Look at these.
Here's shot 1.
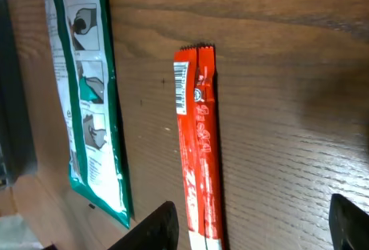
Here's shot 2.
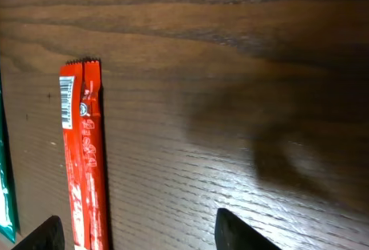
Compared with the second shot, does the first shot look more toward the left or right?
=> left
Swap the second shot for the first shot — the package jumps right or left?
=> right
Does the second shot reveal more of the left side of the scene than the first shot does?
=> no
